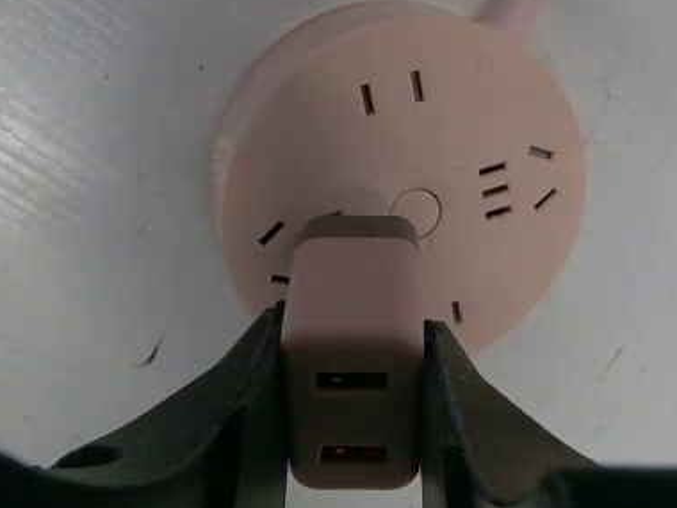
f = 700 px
- the point at (93,364) depth estimate (cm): 20.9
- point-to-point distance the point at (517,56)–the point at (0,245) (cm): 14.2
- the point at (255,88) depth (cm): 17.2
- camera depth of the point at (517,56) (cm): 16.9
